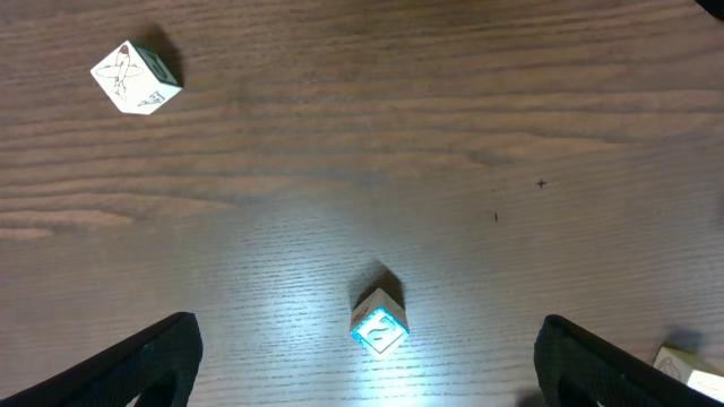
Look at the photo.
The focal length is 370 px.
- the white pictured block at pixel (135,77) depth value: 214 mm.
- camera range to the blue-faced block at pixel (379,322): 240 mm.
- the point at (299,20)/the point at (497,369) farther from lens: The point at (497,369).
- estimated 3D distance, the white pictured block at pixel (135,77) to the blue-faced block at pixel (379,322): 211 mm.
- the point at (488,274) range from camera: 266 mm.
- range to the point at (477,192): 255 mm.
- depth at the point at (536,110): 246 mm.
